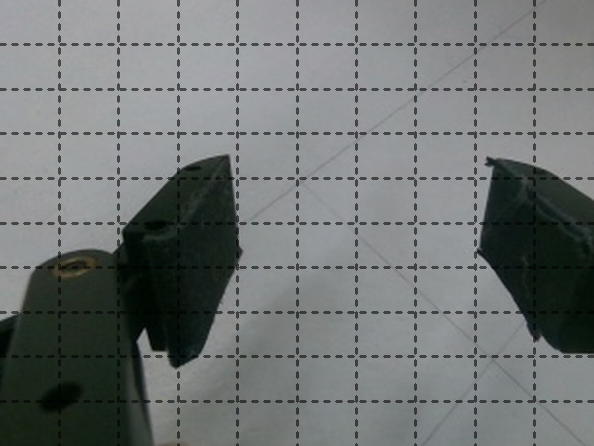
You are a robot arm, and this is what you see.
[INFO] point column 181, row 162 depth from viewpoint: 17.0 centimeters
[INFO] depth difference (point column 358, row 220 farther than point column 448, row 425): 3.4 centimeters
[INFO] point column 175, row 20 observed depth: 21.1 centimeters
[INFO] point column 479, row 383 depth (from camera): 12.6 centimeters
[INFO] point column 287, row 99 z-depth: 18.5 centimeters
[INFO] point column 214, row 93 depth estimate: 18.7 centimeters
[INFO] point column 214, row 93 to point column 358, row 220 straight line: 8.8 centimeters
